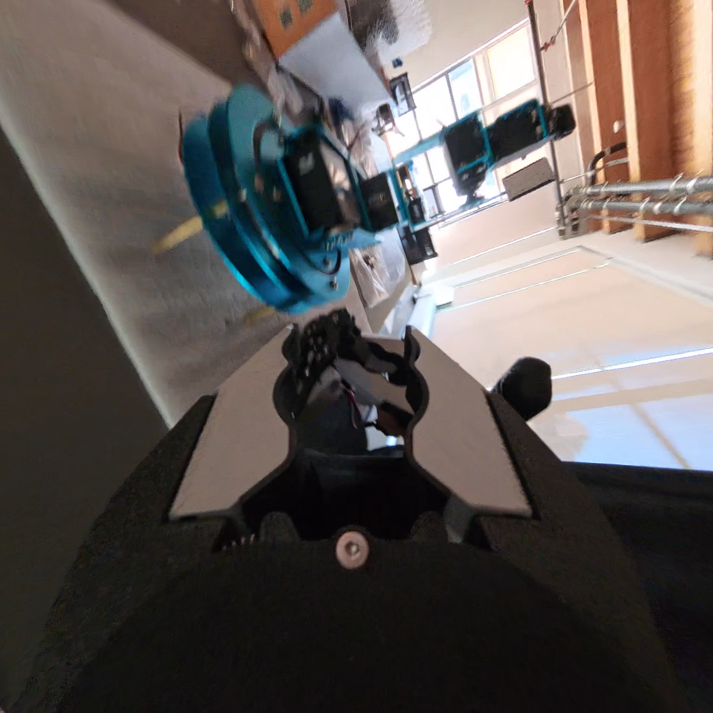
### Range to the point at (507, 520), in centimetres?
6.0

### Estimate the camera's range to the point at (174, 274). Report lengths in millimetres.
180

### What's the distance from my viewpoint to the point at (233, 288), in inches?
8.6

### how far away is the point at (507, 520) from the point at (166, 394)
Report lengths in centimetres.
16.6

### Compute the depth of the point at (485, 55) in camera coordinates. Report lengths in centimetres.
472.4

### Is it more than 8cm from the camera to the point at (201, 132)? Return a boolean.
True

